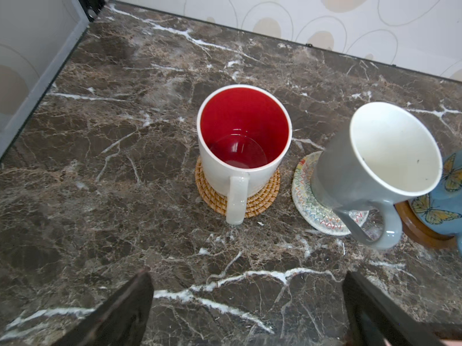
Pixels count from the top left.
**Is the rattan coaster located at (x=261, y=199) to your left, gripper-wise?
(a) No
(b) Yes**
(a) No

**Is the gripper lined up with the red-lined white mug located at (x=244, y=124) to within 0.016m?
(a) Yes
(b) No**
(b) No

**How far ahead of your fingertips is the red-lined white mug located at (x=244, y=124), counting only the way the gripper faces?
(a) 0.62m
(b) 1.20m
(c) 0.32m
(d) 0.16m**
(d) 0.16m

